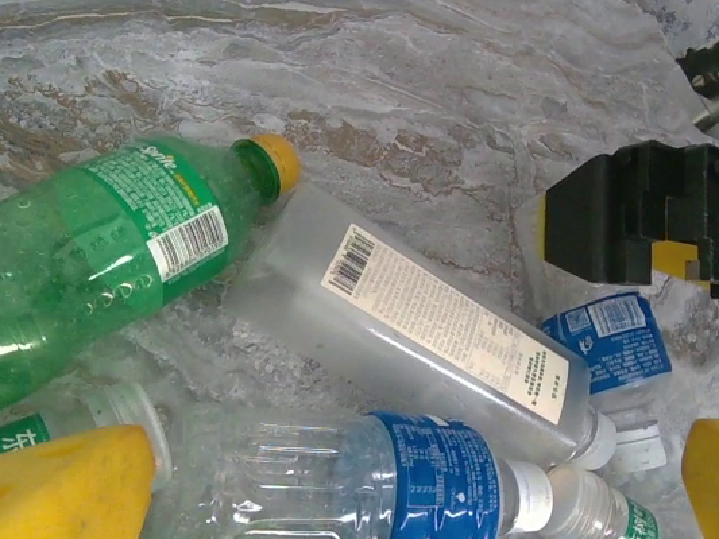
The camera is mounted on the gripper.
| tool tip to the green bottle @ (x=84, y=267) along axis | 0.08 m |
| the green bottle @ (x=84, y=267) lateral offset | 0.11 m left |
